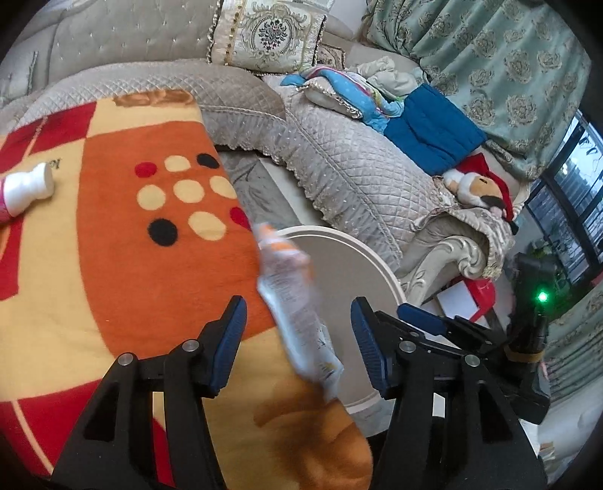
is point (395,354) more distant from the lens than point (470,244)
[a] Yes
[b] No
b
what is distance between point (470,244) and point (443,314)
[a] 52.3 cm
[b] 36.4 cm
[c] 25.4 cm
b
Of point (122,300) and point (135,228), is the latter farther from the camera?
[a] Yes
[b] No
a
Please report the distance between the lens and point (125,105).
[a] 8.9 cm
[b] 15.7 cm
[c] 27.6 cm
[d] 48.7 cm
c
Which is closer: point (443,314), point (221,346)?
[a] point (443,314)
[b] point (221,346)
b
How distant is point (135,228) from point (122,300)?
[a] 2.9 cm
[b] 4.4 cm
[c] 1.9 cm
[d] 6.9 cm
d
